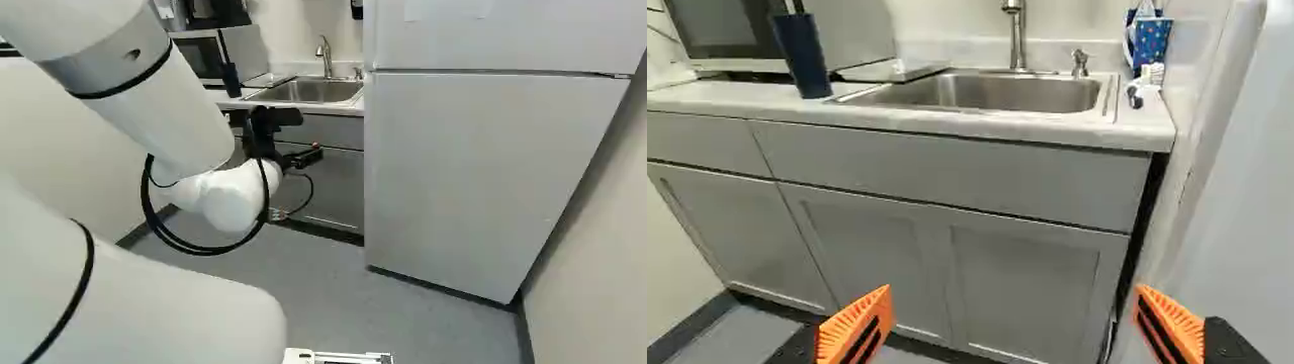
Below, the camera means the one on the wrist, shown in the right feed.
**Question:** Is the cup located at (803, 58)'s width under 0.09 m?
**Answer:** Yes

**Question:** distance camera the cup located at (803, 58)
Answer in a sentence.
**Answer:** Its depth is about 0.64 m.

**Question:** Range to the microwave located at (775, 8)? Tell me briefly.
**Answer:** 0.72 m from the camera.

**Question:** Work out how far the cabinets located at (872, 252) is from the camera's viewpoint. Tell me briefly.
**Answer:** Roughly 0.81 m.

